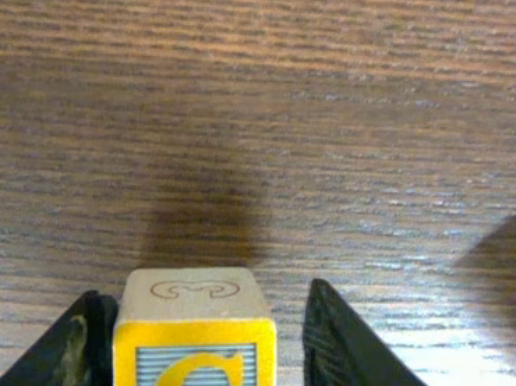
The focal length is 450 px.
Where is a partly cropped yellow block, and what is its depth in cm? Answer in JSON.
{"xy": [194, 349], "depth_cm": 8.4}
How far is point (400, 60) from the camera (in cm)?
11.3
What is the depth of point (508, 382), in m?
0.12
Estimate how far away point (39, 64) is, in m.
0.11
